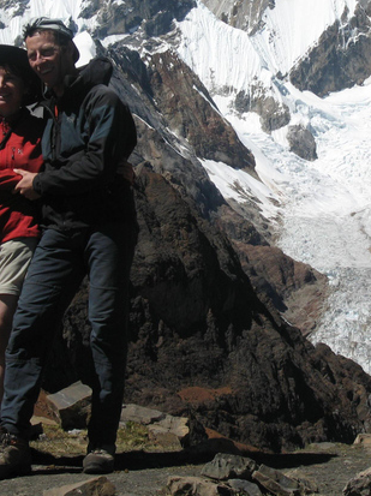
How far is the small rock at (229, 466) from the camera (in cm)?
506.2
